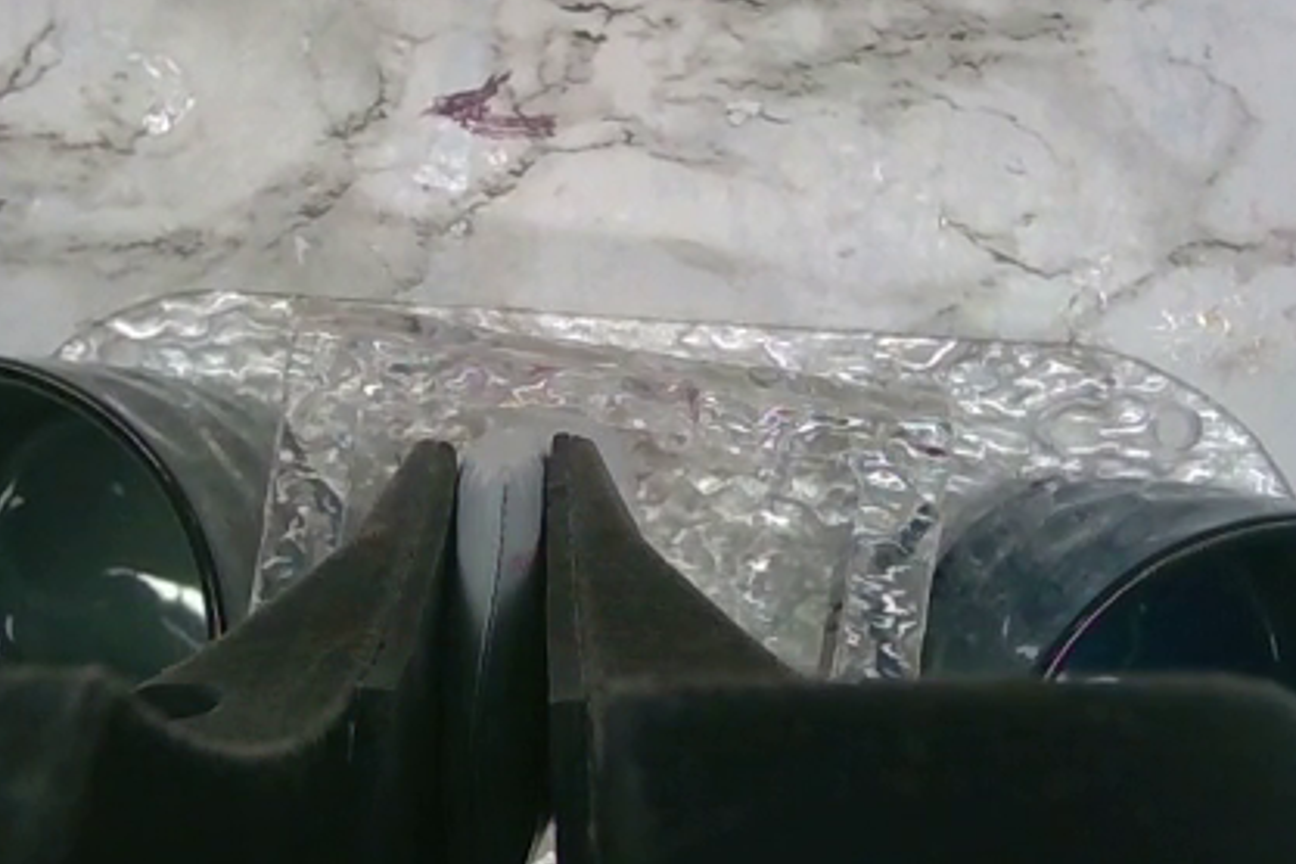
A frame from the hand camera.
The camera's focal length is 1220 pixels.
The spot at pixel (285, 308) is 0cm above the table.
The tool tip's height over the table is 12cm.
